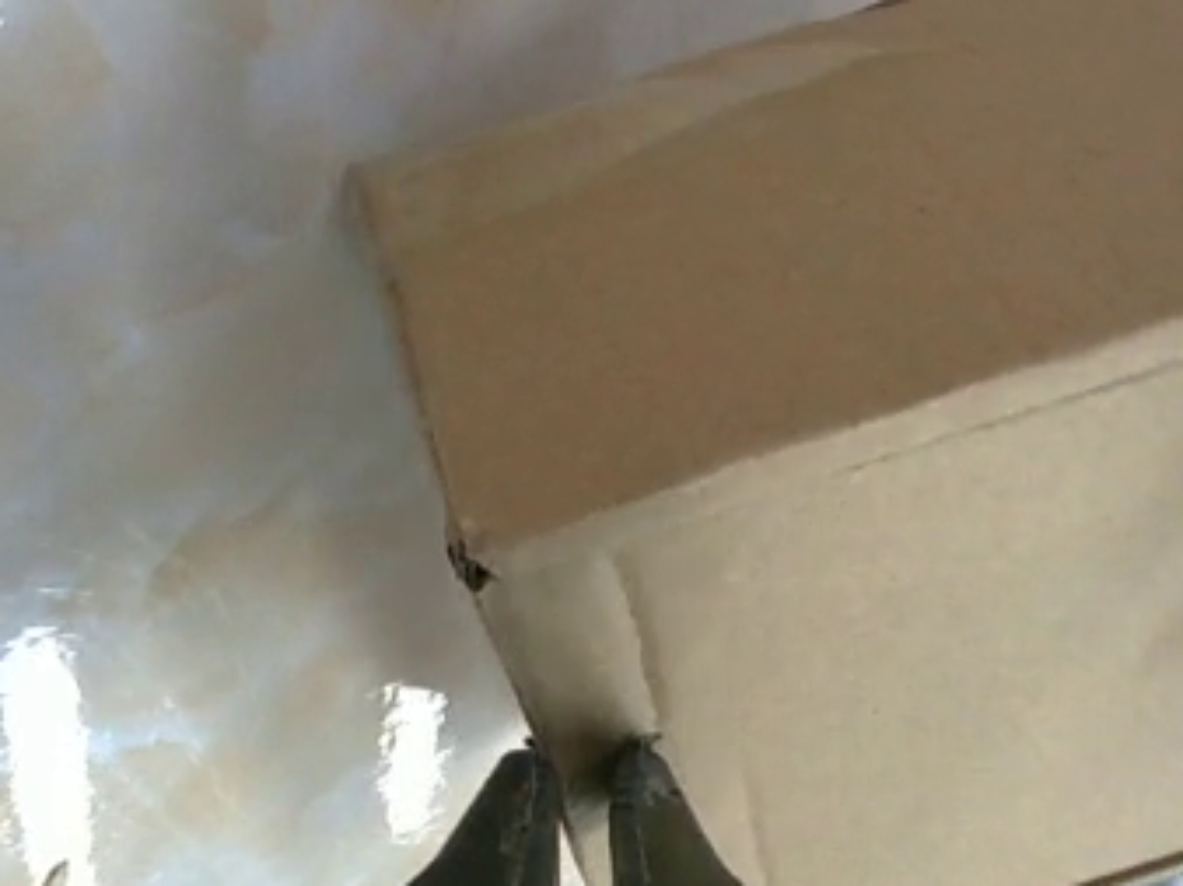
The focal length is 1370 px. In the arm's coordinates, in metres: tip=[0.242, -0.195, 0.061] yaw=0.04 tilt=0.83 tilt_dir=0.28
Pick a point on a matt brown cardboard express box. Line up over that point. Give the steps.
Matt brown cardboard express box: at (964, 435)
Where the gripper would land: (303, 589)
Offset right in the picture ≈ 0.022 m
Offset up in the picture ≈ 0.045 m
Picture right, in the arm's axes = (cos(yaw), sin(yaw)) = (cos(0.04), sin(0.04)) = (0.999, 0.040)
Picture up, in the arm's axes = (-sin(yaw), cos(yaw)) = (-0.040, 0.999)
Move = offset right · picture right + offset up · picture up = 0.022 · (0.999, 0.040) + 0.045 · (-0.040, 0.999) = (0.020, 0.046) m
New position = tip + move = (0.242, -0.195) + (0.020, 0.046) = (0.262, -0.149) m
Distance to move = √(0.020² + 0.046²) = 0.050 m
Lined up before the move (within 0.02 m)? 0.050 ≥ 0.02, so no
